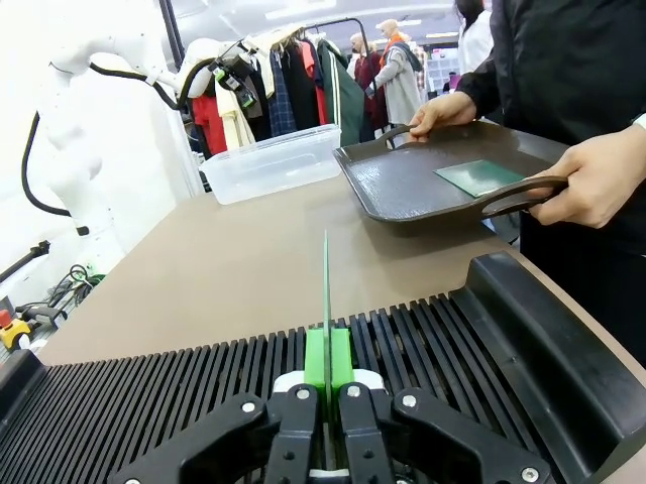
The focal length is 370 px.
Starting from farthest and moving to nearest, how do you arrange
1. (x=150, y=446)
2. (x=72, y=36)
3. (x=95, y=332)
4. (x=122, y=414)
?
(x=72, y=36) → (x=95, y=332) → (x=122, y=414) → (x=150, y=446)

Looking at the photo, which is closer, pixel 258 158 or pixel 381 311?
pixel 381 311

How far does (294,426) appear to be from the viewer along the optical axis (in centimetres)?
8.9

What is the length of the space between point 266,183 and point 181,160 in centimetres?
154.6

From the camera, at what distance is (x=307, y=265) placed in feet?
1.311

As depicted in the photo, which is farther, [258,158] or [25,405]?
[258,158]

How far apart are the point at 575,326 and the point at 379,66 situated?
345.5 cm

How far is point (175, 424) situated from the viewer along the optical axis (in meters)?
0.202

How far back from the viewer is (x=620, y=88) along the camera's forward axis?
265mm

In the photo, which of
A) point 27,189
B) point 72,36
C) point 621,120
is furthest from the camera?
point 27,189

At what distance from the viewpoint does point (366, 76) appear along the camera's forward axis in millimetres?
3107

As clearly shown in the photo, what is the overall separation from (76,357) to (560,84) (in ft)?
2.124

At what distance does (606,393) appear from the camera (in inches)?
4.64

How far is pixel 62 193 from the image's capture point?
0.770 meters

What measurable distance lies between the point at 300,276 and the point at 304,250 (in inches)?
2.81

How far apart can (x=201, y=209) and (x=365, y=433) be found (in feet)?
2.670

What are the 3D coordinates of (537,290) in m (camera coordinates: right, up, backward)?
(0.134, -0.025, -0.201)

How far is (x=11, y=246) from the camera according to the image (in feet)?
3.757

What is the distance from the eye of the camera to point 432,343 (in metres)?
0.224

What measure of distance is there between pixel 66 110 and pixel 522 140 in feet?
3.364

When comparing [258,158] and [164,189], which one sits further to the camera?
[164,189]

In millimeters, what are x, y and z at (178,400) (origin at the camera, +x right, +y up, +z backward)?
(-99, -101, -220)

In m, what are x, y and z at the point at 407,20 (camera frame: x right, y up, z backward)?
(1.580, 4.361, -5.811)
